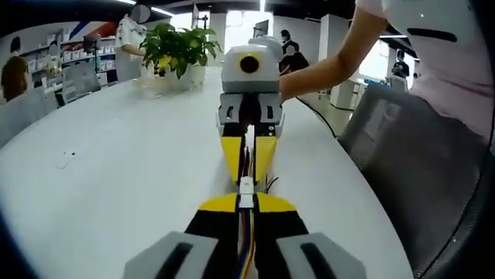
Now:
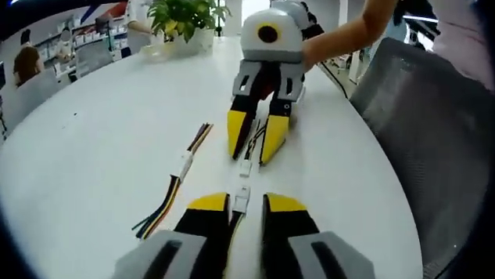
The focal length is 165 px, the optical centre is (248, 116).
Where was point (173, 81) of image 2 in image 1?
[172, 124]
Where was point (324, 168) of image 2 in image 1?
[323, 209]
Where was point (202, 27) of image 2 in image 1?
[194, 63]
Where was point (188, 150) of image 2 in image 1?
hidden
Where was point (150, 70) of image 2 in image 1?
[144, 107]
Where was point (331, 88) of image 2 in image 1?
[320, 128]
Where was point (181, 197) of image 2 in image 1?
hidden
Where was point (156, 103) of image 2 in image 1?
[160, 150]
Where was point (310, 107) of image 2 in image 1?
[305, 153]
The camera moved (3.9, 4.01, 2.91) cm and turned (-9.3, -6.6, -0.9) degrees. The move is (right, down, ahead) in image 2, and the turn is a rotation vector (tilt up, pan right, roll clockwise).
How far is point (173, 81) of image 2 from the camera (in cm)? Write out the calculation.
In image 1: (172, 124)
Lens distortion: too large to triangulate
Depth by eye ~ 37.8 cm
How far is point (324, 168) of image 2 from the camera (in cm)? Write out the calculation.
In image 1: (323, 209)
Lens distortion: too large to triangulate
Depth by eye ~ 15.5 cm
